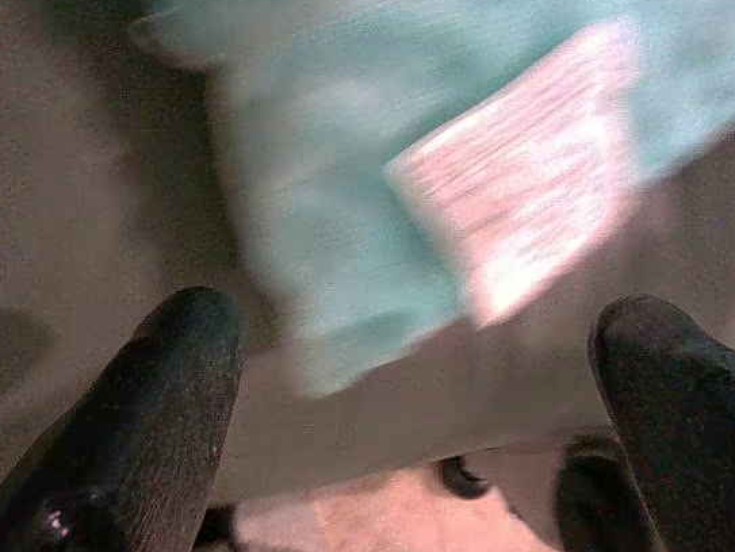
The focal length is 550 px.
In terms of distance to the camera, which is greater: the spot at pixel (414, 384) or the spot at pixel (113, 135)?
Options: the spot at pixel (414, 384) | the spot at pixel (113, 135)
the spot at pixel (414, 384)
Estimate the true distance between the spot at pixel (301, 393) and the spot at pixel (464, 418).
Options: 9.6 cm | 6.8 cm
6.8 cm
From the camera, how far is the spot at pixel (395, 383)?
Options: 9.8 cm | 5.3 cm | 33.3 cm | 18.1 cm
18.1 cm
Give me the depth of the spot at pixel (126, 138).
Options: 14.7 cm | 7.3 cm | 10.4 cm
14.7 cm
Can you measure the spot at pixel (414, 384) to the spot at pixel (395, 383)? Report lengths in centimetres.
0.7 cm
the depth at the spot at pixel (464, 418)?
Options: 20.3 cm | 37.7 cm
20.3 cm
